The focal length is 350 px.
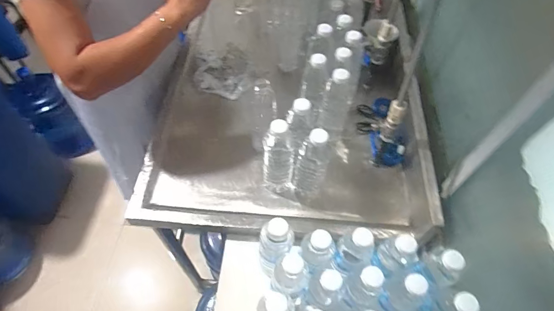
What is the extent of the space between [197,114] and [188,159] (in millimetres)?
123

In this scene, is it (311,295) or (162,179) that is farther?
(162,179)

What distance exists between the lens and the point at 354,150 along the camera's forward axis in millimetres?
884

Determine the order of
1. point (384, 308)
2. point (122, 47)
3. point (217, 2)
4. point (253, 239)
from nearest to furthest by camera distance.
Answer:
point (384, 308), point (122, 47), point (253, 239), point (217, 2)

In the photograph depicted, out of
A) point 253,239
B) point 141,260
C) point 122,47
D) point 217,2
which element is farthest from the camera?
point 141,260

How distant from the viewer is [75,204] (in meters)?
1.75

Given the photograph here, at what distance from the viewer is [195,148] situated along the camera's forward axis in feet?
2.96

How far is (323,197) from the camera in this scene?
806mm

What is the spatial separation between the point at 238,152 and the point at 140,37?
0.34 m

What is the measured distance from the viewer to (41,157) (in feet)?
5.47

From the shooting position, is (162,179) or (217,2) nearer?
(162,179)

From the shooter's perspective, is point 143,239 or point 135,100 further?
point 143,239

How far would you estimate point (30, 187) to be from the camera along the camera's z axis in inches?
63.22

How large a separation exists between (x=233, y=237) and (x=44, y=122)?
133.9 centimetres

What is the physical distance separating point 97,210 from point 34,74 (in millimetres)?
687

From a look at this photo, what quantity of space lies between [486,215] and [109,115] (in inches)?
39.19

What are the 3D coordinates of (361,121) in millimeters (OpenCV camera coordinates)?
(222, -90, 917)

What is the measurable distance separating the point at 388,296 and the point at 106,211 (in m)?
1.55

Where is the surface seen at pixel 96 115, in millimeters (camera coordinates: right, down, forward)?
(-536, -119, 1043)

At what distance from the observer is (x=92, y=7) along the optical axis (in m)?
0.82

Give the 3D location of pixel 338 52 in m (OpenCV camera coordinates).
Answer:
(0.133, -0.222, 0.751)

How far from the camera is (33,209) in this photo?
1599 millimetres

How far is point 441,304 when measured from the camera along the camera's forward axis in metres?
0.57
